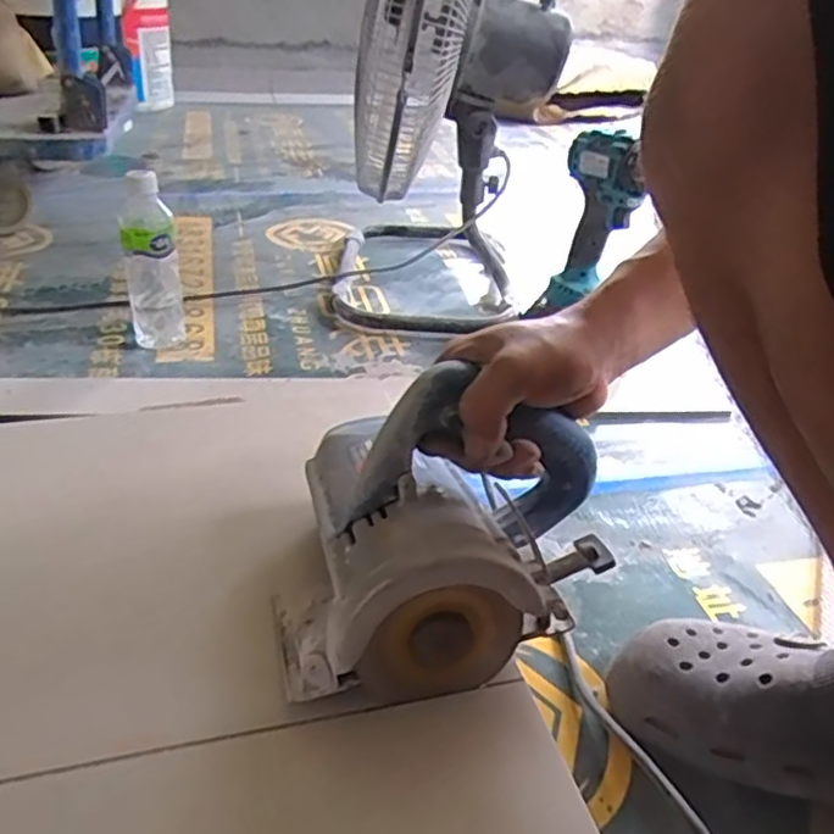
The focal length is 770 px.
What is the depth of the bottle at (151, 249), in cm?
88.4
